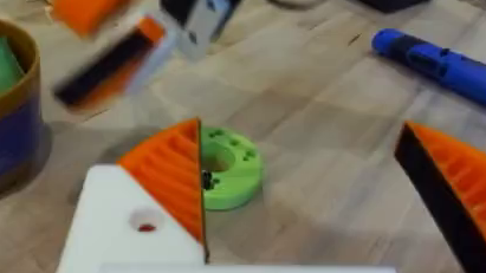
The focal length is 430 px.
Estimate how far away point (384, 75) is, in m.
0.575
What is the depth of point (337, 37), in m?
0.645
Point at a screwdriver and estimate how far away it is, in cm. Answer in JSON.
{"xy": [485, 84], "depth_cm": 52.0}
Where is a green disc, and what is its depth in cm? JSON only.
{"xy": [231, 157], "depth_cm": 39.0}
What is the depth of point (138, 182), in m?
0.120
